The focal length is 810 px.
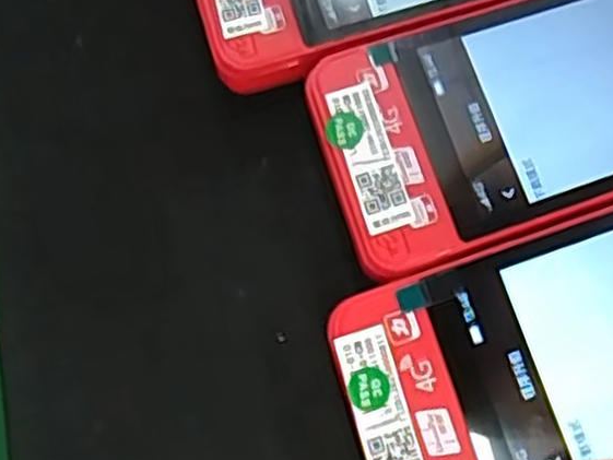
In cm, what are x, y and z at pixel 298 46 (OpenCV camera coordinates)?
(-0.2, -4.9, 21.3)

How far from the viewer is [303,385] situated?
217 mm

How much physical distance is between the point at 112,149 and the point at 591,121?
133mm

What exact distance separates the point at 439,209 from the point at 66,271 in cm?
10.0

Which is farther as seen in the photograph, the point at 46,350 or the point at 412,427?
the point at 46,350

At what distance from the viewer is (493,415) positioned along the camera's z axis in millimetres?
193

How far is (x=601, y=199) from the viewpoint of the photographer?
0.200 meters

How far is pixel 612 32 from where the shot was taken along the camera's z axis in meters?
0.212

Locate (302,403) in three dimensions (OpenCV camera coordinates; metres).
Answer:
(0.000, 0.043, 0.217)

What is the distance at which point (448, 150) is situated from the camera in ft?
0.674

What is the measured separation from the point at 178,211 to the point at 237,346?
0.040m

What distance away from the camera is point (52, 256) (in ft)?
0.755

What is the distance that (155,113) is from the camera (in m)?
0.239

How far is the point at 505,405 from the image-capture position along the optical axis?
193mm

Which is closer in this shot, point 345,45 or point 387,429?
point 387,429

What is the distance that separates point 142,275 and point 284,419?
53mm

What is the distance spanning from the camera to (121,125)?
0.239 meters

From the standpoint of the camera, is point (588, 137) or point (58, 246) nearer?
point (588, 137)

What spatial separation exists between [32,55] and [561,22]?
152 millimetres

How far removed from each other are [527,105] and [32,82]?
0.141 m

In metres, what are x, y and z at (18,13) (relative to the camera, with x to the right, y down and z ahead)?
(-0.083, -0.064, 0.244)
